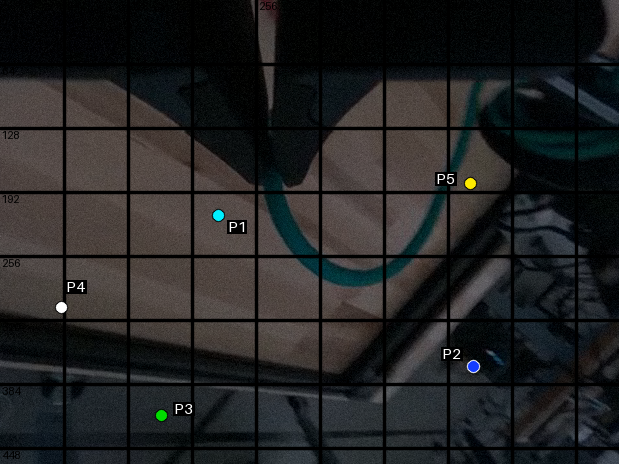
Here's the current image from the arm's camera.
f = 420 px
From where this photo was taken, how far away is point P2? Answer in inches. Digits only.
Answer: 93.8
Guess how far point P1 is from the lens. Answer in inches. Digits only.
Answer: 12.2
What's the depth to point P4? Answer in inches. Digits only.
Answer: 11.1
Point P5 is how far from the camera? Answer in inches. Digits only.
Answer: 18.5
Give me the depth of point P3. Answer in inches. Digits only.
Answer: 66.2
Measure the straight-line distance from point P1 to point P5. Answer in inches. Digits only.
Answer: 11.8
